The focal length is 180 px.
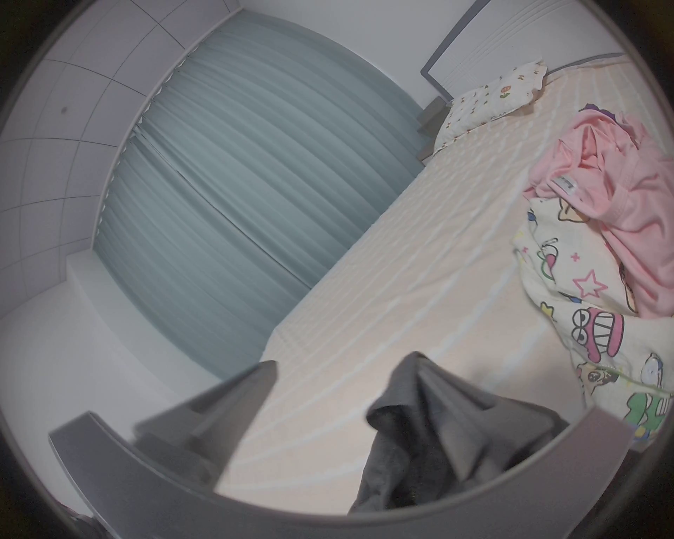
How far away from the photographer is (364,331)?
35.9 centimetres

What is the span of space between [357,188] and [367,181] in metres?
0.090

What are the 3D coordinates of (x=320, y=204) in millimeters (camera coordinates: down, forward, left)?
(-473, 1271, 116)

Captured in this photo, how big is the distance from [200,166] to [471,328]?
1.793 metres

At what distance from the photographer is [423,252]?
1.246 ft

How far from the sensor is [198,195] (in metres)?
1.181

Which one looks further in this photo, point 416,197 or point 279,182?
point 279,182

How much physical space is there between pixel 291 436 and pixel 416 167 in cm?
164.9

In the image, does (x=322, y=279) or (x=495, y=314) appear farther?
(x=322, y=279)

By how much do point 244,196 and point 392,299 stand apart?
4.341 ft

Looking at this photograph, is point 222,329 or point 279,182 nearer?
point 279,182

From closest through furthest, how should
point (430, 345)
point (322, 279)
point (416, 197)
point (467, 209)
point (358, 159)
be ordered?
point (430, 345) → point (467, 209) → point (416, 197) → point (322, 279) → point (358, 159)

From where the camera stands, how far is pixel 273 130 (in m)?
1.091

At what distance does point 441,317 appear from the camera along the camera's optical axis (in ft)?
0.758

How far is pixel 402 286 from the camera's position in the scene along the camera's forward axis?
14.25 inches

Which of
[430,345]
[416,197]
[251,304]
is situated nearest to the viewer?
[430,345]

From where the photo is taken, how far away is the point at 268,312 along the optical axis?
4.925 feet

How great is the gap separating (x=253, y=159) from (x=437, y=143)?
123.3cm

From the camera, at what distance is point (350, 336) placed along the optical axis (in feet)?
1.281

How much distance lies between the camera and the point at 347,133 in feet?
3.718

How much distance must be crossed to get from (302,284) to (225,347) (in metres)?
1.123

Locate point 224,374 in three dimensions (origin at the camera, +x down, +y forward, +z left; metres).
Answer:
(1.198, 1.706, 1.276)

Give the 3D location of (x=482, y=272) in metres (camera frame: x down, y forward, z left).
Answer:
(0.003, 0.215, -0.207)
